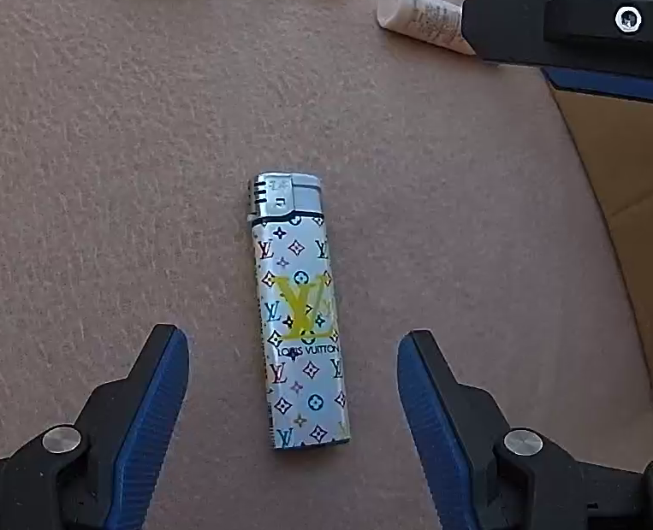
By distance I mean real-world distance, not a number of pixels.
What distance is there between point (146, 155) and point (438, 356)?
0.104 m

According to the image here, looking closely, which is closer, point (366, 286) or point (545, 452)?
point (545, 452)

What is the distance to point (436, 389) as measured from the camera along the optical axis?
0.099m

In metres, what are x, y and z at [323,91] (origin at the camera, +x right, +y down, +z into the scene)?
(-0.001, -0.064, 0.188)

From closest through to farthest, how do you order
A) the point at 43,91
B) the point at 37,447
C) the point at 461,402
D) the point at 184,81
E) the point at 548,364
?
the point at 37,447 → the point at 461,402 → the point at 43,91 → the point at 184,81 → the point at 548,364

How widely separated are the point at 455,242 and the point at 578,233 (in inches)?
3.08

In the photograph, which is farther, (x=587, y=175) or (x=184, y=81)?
(x=587, y=175)

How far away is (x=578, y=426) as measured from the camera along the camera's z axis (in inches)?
7.67

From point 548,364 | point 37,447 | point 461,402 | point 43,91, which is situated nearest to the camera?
point 37,447

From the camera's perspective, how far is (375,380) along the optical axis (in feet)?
0.534

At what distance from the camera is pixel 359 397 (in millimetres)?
159

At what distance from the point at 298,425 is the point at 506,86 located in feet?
0.624

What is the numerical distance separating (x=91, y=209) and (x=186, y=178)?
0.103 feet

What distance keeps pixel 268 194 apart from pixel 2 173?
0.080 metres

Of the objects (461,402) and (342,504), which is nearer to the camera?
(461,402)

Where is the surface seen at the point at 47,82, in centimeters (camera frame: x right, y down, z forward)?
(-8.9, -5.6, 14.3)

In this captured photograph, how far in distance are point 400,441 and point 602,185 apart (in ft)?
0.543

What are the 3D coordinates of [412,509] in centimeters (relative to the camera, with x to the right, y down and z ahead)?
(2.8, 7.9, 15.5)

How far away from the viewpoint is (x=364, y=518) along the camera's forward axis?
0.148 metres

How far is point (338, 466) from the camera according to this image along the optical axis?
0.150 m

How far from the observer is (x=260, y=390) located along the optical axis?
0.147m

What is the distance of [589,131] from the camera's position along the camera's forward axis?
237mm

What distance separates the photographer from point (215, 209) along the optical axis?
15.7 centimetres
